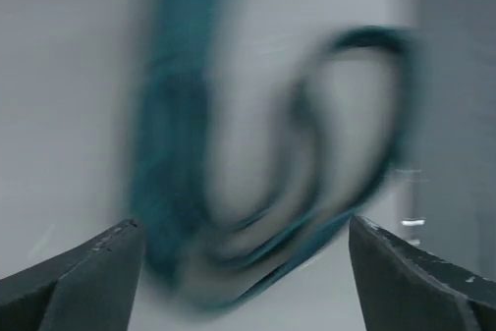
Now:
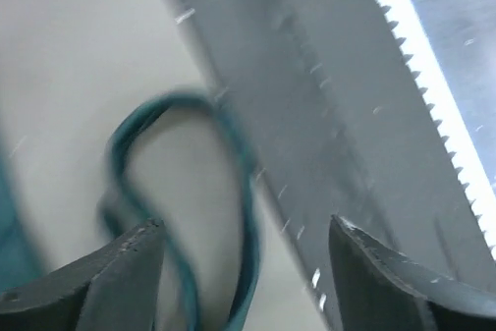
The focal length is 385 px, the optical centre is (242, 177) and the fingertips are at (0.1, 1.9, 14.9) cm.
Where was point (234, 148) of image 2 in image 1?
[405, 86]
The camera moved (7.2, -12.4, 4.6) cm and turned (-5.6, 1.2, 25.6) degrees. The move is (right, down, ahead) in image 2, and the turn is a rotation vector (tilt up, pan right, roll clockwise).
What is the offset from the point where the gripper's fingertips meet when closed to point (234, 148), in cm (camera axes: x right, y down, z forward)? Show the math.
Same point in image 1: (405, 86)
Lens distortion: small
Without the rotation = (405, 86) rotated by (5.6, -1.2, -25.6) degrees = (336, -15)
Parallax in y = -15 − 148 = -163 px
Pixels from centre = -15 − 177 = -192 px
Depth = (focal length × move down − pixels from centre × move ahead) / parallax = (385 × (-12.4) − (-192) × 4.6) / (-163) = (-4774 − (-883.2)) / (-163) = -3890.8 / (-163) = 23.9 cm
Right of the camera = (x − centre x) × depth / focal length = (234 − 242) × 23.9 / 385 = -0.5 cm
Down from the camera = (y − centre y) × depth / focal length = (148 − 177) × 23.9 / 385 = -1.8 cm
From the fingertips = (right, down, depth) − fingertips = (-0.5, -1.8, 23.9) − (0.1, 1.9, 14.9) = (-0.6, -3.7, 9.0) cm
Between the fingers? no
